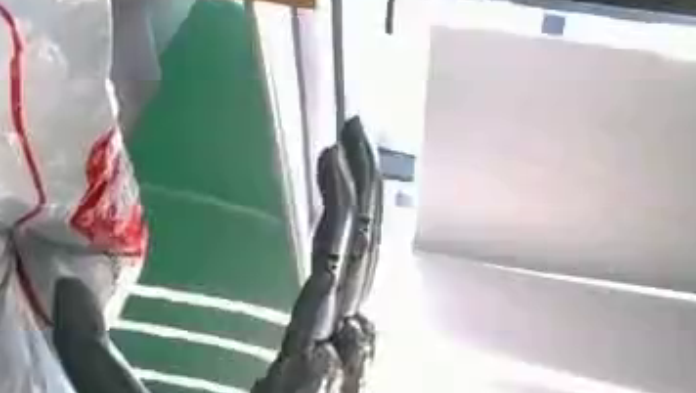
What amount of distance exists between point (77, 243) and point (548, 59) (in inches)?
98.86

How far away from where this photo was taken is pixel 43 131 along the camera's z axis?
29.8 cm

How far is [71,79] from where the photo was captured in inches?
11.69

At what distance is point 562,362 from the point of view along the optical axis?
329.7 centimetres

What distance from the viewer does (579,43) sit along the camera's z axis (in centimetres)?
263.9

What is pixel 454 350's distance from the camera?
11.123 ft

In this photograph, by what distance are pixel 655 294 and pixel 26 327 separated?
10.532 ft

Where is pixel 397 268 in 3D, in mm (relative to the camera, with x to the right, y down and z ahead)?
(200, 296, 3534)

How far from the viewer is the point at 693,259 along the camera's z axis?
10.087ft

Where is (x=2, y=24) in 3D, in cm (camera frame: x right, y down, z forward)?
(-11.2, -5.6, 26.1)

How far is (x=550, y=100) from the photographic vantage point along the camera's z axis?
2813 mm

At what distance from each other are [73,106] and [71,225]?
6.7cm

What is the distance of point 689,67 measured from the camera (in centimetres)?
257.6

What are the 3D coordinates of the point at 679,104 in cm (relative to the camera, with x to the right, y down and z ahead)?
(103.1, -29.1, 266.9)

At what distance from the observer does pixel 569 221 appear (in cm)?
314.1
